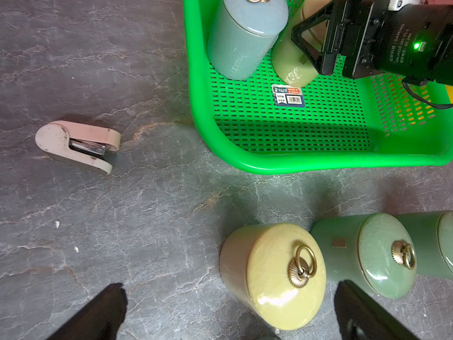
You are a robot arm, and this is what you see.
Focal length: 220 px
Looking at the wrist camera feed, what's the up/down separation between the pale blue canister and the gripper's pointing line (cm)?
11.9 cm up

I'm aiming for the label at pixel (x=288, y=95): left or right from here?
Right

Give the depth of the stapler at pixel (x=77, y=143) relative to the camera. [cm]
21.5 cm

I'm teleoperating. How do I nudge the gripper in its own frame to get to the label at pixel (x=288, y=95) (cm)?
9.1 cm right, 2.8 cm up, 29.1 cm forward

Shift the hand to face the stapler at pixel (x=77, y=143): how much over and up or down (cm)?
14.9 cm left, 1.2 cm up

